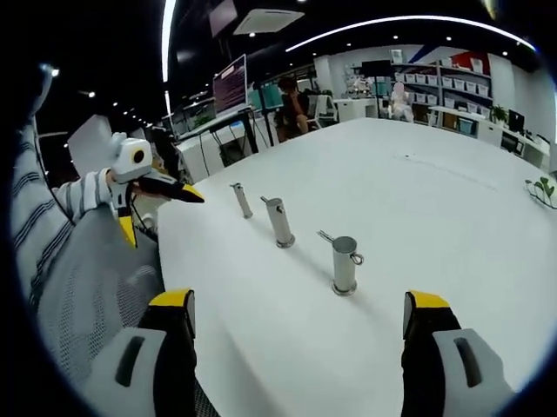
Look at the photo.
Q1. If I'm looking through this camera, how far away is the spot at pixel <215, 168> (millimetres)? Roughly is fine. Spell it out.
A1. One thousand eight hundred eighty-two millimetres

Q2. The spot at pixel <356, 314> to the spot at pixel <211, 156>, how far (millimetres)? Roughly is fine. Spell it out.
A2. Two thousand twenty-one millimetres

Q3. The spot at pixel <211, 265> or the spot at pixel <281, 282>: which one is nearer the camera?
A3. The spot at pixel <281, 282>

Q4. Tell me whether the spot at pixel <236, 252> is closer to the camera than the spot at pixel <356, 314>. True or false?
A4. False

